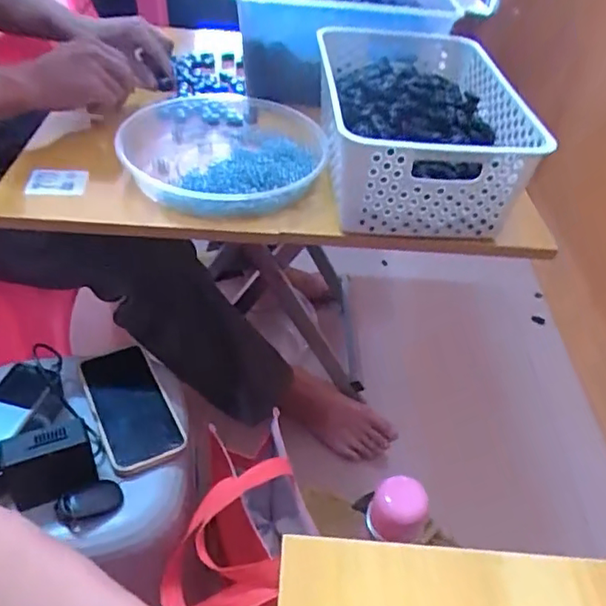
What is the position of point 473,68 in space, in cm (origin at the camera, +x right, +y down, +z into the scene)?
(20.2, -27.9, 68.7)

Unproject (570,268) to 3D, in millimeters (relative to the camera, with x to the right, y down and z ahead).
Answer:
(592, -76, 1280)

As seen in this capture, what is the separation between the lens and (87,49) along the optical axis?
728 mm

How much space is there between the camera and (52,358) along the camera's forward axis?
25.42 inches

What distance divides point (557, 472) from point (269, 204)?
3.535 feet

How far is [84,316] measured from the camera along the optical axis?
78.3 cm

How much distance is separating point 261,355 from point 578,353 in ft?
2.612

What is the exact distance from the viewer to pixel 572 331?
1308mm

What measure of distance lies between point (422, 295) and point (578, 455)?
51.0 centimetres

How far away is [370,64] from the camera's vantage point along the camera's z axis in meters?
0.692

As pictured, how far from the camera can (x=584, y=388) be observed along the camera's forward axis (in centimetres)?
130.0

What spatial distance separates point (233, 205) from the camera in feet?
1.897

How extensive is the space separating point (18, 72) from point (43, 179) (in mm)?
133

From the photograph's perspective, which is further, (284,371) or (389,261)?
(389,261)

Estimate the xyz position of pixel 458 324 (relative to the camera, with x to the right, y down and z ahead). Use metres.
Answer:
(0.365, 0.051, 1.356)

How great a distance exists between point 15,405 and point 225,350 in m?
0.336

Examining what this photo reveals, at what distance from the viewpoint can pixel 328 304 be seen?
1189mm

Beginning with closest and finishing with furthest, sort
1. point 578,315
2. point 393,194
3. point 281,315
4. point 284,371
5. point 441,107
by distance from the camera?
point 393,194 → point 441,107 → point 284,371 → point 281,315 → point 578,315

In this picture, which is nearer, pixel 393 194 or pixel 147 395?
pixel 393 194

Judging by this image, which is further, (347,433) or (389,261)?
(389,261)

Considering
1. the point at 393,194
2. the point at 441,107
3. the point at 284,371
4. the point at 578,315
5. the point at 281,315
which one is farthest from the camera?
the point at 578,315

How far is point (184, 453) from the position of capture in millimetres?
606

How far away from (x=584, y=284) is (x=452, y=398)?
0.400 metres
